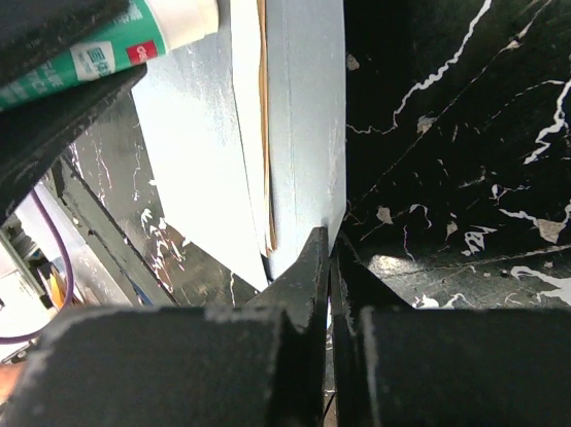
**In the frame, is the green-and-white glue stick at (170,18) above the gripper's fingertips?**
Yes

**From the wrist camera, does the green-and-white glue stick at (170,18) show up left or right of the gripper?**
Left

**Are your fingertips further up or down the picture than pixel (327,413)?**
Up

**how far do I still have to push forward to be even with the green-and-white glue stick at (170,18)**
Approximately 3.7cm

